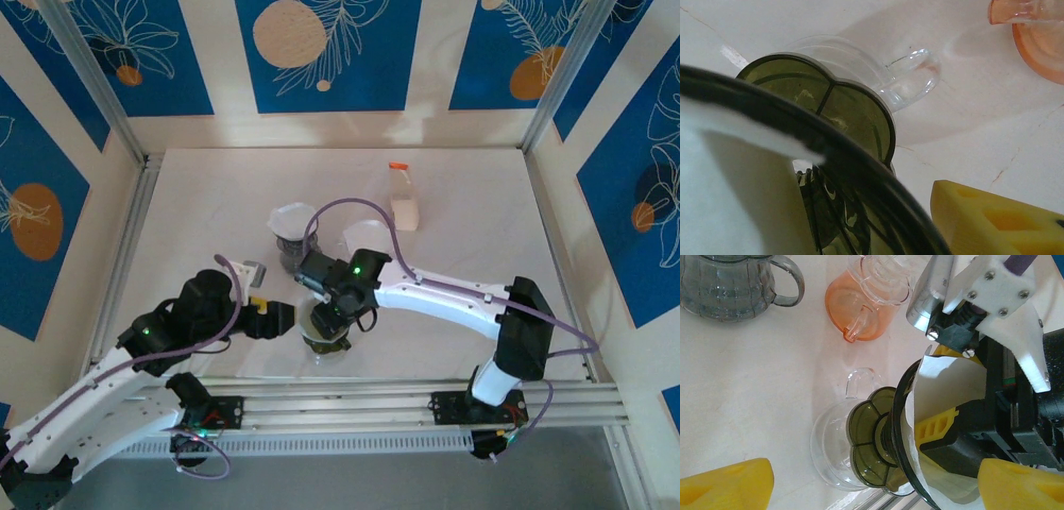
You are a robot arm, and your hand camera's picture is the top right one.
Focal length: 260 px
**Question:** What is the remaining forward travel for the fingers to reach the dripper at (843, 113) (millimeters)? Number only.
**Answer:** 26

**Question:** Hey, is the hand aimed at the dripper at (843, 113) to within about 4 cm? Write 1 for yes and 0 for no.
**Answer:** 1

